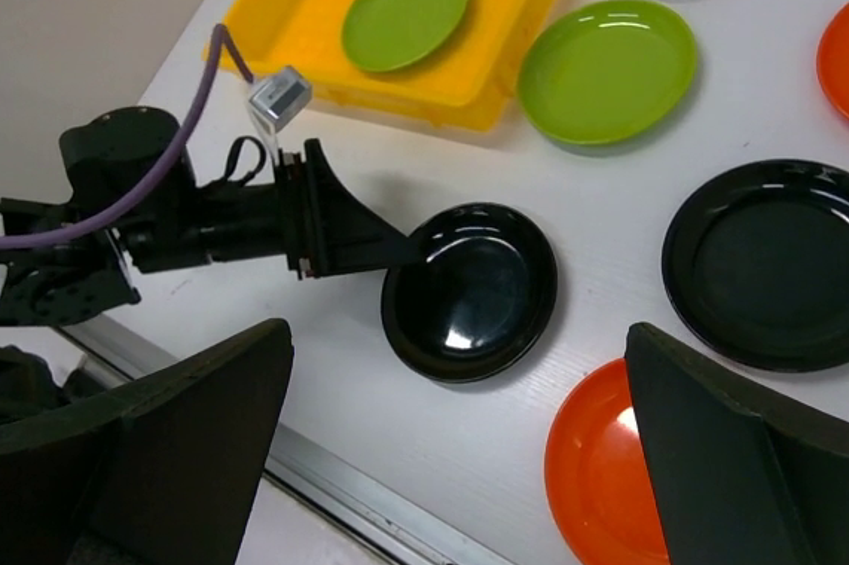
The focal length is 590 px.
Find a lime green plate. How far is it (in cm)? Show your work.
Location: (611, 66)
Endpoints: (527, 111), (689, 30)
Size in the image = sqrt((689 - 527)**2 + (111 - 30)**2) = 181 px
True size ~ 14.8 cm
Distance from the camera = focal length * true size / size in the image = 590 * 14.8 / 181 = 48.2 cm
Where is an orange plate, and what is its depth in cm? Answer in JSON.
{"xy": [602, 504], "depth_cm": 37.9}
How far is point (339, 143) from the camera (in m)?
0.598
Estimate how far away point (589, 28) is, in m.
0.525
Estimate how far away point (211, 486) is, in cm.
10.6
